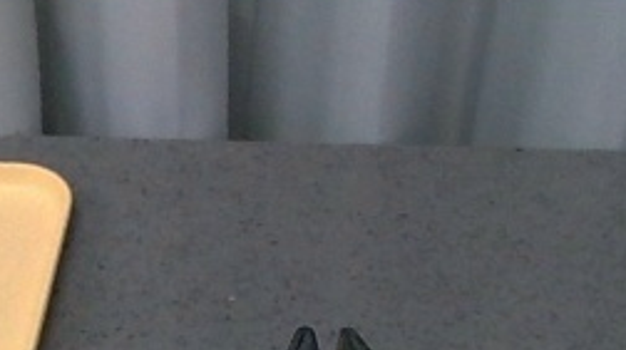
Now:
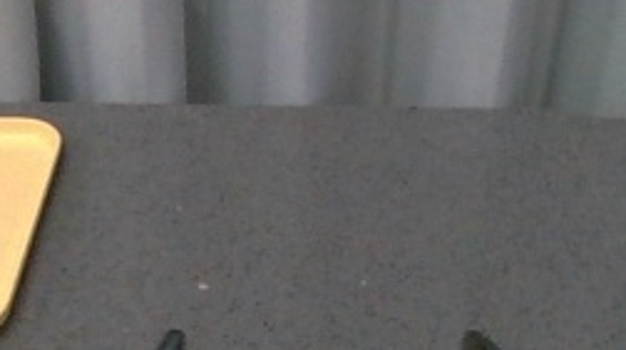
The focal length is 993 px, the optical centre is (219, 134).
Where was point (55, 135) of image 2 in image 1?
[63, 187]
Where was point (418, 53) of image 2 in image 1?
[523, 80]
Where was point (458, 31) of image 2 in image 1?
[579, 54]
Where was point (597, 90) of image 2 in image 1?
out of view
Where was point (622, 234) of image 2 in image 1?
out of view
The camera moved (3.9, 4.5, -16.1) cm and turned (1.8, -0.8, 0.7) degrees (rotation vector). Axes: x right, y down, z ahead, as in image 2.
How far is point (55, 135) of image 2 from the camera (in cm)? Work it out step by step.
In image 1: (63, 187)
Lens distortion: small
Without the rotation = (63, 187) rotated by (-1.8, 0.8, -0.7) degrees = (78, 220)
Disparity in y = 220 - 135 = 85 px
Pixels from centre = 220 - 134 = 86 px
Depth = (focal length · move down - pixels from centre · move ahead) / disparity = (993 · 4.5 - 86 · (-16.1)) / 85 = (4468.5 - (-1384.6)) / 85 = 5853.1 / 85 = 68.9 cm
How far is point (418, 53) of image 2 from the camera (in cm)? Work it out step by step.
In image 1: (523, 80)
Lens distortion: small
Without the rotation = (523, 80) rotated by (-1.8, 0.8, -0.7) degrees = (537, 107)
Disparity in x = 537 - 418 = 119 px
Pixels from centre = 537 - 219 = 318 px
Depth = (focal length · move right - pixels from centre · move ahead) / disparity = (993 · 3.9 - 318 · (-16.1)) / 119 = (3872.7 - (-5119.8)) / 119 = 8992.5 / 119 = 75.6 cm
